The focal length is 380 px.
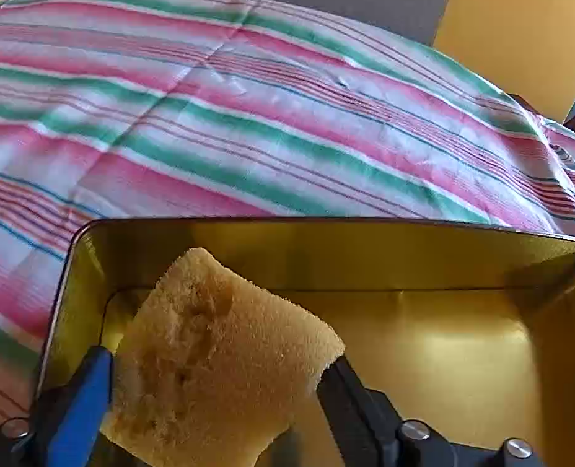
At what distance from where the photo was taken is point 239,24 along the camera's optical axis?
0.990 feet

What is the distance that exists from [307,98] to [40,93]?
0.20 meters

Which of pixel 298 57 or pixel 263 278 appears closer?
pixel 263 278

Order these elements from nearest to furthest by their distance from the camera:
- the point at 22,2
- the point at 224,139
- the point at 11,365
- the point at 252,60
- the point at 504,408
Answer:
the point at 11,365, the point at 504,408, the point at 224,139, the point at 252,60, the point at 22,2

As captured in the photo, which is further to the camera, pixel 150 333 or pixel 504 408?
pixel 504 408

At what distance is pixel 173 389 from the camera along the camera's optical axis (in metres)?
0.10

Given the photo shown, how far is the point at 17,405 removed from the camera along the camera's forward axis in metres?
0.12

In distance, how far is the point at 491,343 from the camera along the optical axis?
17.6cm

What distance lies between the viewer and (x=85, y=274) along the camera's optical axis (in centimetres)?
12.0

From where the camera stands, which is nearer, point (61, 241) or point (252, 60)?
point (61, 241)

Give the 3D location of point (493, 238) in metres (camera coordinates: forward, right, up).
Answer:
(0.152, 0.093, -0.001)

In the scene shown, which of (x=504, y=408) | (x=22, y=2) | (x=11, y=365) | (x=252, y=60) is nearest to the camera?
(x=11, y=365)

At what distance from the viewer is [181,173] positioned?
20.2 cm

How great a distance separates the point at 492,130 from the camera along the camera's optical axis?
0.951 ft

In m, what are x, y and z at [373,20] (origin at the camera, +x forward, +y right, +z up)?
(0.716, 0.204, 0.452)

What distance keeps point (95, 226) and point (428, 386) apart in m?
0.15

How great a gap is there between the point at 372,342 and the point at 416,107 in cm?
19.7

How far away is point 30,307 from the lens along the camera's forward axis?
0.468 feet

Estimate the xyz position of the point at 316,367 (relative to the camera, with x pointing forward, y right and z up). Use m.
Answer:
(0.104, 0.009, -0.038)

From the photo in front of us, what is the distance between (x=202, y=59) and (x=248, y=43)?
0.151 feet

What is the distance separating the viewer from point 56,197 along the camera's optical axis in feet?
0.58

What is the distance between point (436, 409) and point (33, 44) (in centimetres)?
41.5

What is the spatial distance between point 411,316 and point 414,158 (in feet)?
0.38
